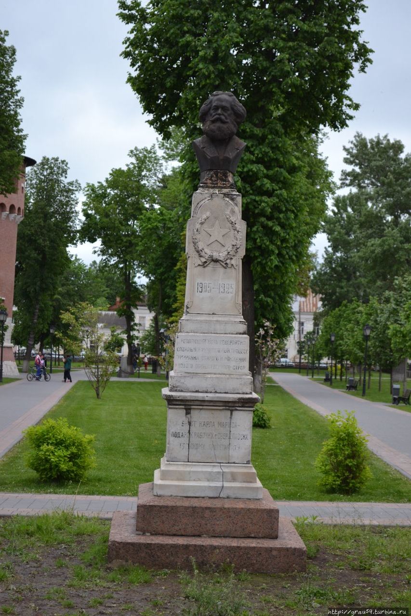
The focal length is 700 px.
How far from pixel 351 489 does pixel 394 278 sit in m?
34.4

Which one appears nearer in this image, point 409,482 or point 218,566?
point 218,566

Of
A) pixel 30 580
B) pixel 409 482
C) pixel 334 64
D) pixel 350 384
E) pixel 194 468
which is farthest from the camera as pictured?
pixel 350 384

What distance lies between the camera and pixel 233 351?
7.58m

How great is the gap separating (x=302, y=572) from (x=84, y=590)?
2.01 meters

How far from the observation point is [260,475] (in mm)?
12164

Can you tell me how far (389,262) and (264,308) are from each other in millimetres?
15304

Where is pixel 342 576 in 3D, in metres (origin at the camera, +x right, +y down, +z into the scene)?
(1.25, 2.45, 6.43)

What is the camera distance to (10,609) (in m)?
5.29

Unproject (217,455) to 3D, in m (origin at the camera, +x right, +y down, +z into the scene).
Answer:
(0.12, 1.52, 7.28)

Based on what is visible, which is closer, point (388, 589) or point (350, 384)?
point (388, 589)

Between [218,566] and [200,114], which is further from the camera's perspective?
[200,114]

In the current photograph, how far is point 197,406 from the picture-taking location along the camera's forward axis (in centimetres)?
730

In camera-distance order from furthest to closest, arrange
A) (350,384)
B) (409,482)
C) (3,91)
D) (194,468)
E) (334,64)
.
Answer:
(350,384)
(3,91)
(334,64)
(409,482)
(194,468)

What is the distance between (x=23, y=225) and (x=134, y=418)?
33.1m

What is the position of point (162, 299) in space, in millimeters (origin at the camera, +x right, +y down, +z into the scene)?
(-3042, -632, 49969)

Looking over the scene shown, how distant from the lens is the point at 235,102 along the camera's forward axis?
8.04 meters

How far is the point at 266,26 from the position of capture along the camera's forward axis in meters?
21.6

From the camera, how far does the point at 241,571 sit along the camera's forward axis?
645 cm

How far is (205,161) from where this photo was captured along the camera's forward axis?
8.09 m

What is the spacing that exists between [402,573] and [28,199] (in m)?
49.2

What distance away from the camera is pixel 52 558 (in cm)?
668

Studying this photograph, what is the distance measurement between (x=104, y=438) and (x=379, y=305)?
2901 cm
